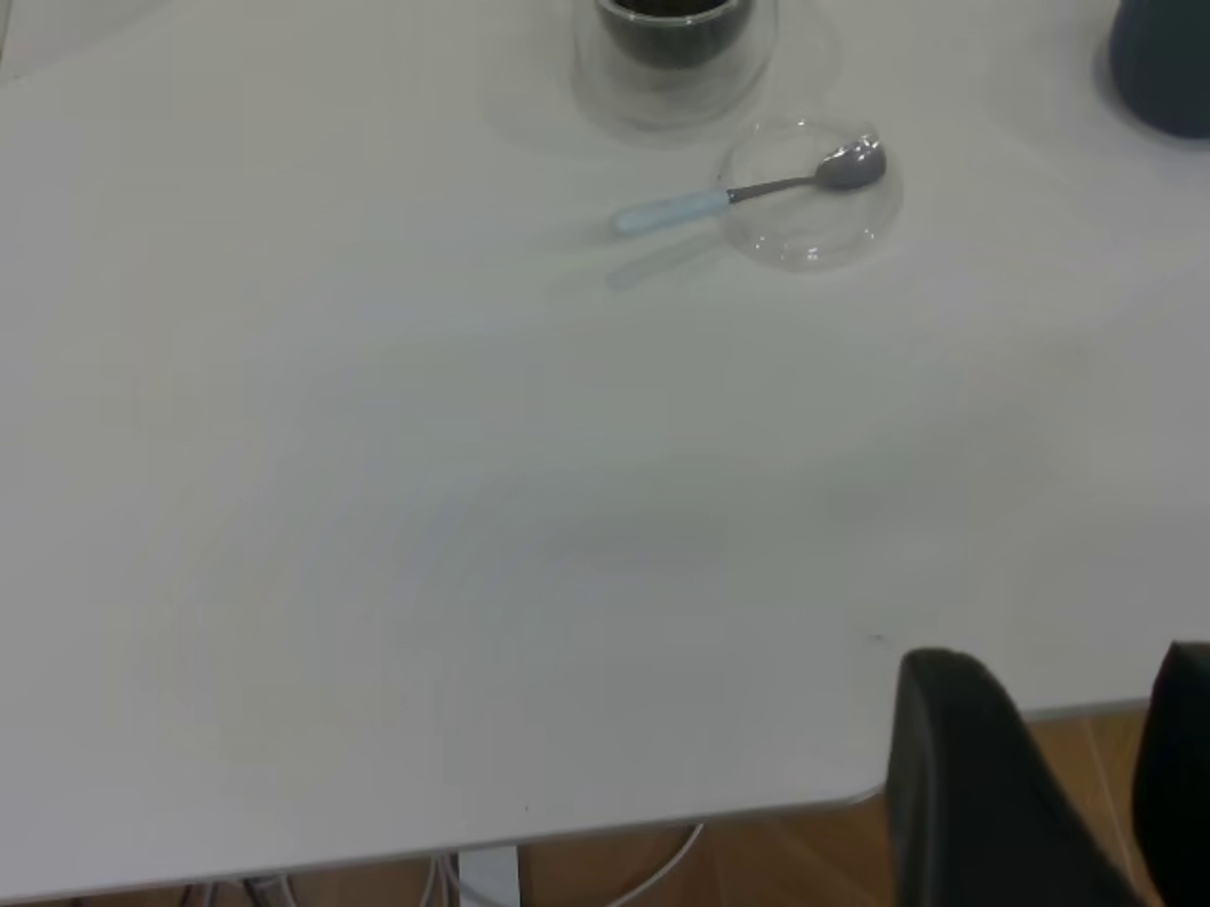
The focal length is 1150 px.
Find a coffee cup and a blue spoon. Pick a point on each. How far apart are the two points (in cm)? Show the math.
Coffee cup: pixel (675, 48), depth ≈ 54.0 cm
Blue spoon: pixel (666, 212), depth ≈ 56.2 cm
Gap across the image ≈ 7.1 cm
Depth gap = 56.2 - 54.0 = 2.2 cm
Distance = sqrt(gap across the image^2 + depth gap^2) = sqrt(7.1^2 + 2.2^2) = 7.4 cm
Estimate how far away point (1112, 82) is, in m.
0.57
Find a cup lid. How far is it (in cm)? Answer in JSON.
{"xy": [813, 205], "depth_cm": 55.7}
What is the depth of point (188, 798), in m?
0.46
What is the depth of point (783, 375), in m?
0.52
